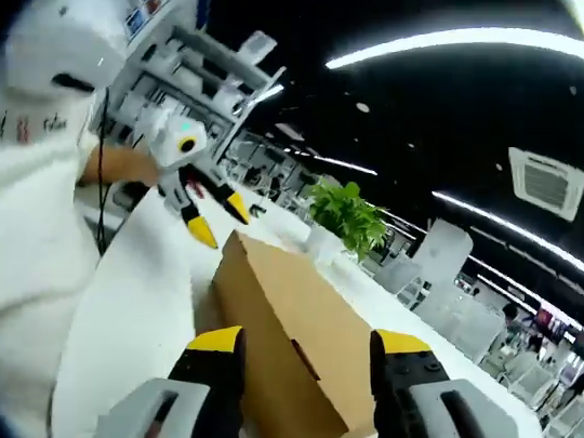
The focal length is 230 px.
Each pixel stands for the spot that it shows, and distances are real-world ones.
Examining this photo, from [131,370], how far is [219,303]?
172 mm

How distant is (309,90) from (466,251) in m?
5.11

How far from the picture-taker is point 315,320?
0.656 ft

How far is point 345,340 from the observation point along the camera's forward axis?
0.620 feet

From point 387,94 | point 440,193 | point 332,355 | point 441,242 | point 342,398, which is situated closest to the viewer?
point 342,398

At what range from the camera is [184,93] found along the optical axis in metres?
1.92

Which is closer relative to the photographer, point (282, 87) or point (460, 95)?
point (460, 95)

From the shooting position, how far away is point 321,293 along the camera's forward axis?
0.28 meters

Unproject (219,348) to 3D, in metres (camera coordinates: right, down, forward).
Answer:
(-0.031, 0.054, 0.081)

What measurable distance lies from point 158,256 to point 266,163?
211.11 inches

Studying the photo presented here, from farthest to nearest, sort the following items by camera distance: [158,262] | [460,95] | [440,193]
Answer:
[440,193] → [460,95] → [158,262]

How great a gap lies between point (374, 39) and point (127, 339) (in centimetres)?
267.1

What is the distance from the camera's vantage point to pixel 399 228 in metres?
5.04

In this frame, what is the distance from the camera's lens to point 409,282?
170.2 centimetres

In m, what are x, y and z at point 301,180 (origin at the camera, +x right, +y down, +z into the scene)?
(0.220, -0.939, 5.444)

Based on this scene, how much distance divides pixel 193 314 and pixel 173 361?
83 mm

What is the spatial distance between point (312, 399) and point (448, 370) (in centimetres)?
63.6

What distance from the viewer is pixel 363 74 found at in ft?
7.82

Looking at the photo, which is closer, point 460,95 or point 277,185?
point 460,95

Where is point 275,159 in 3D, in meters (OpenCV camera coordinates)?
(-0.412, -1.454, 5.436)

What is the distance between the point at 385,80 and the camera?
2235 millimetres

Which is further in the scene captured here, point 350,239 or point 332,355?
point 350,239

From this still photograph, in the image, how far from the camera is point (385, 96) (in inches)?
99.97
